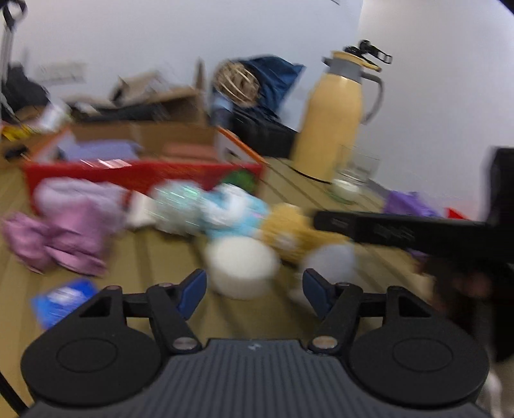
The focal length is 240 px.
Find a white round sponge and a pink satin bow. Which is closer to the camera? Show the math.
White round sponge: at (241, 264), depth ≈ 20.0 cm
Pink satin bow: at (70, 238), depth ≈ 16.0 cm
Comparison: 16.0 < 20.0
Answer: pink satin bow
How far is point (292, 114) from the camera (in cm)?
122.1
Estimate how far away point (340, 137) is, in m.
0.486
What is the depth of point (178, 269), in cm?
22.1
